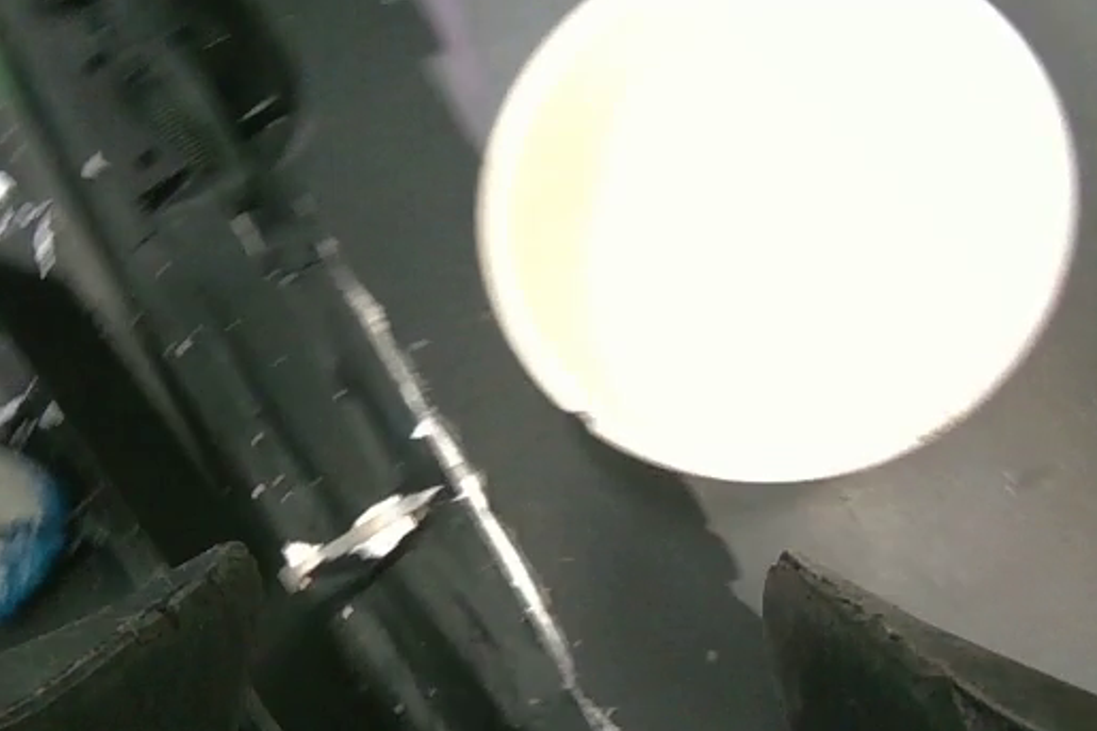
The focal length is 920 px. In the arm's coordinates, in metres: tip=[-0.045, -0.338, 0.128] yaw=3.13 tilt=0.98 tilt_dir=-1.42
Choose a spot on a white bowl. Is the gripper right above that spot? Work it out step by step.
White bowl: at (776, 186)
Spot straight below the gripper: (610, 546)
Offset right in the image ≈ 0.045 m
Offset up in the image ≈ 0.080 m
Image right, in the arm's axes = (cos(yaw), sin(yaw)) = (cos(3.13), sin(3.13)) = (-1.000, 0.012)
Image up, in the arm's axes = (-sin(yaw), cos(yaw)) = (-0.012, -1.000)
Move = offset right · image right + offset up · image up = 0.045 · (-1.000, 0.012) + 0.080 · (-0.012, -1.000) = (-0.046, -0.079) m
Target = tip + move = (-0.045, -0.338) + (-0.046, -0.079) = (-0.091, -0.417) m
Length of the move = √((-0.046)² + (-0.079)²) = 0.091 m
Lined up (within 0.02 m)? 0.091 ≥ 0.02, so no
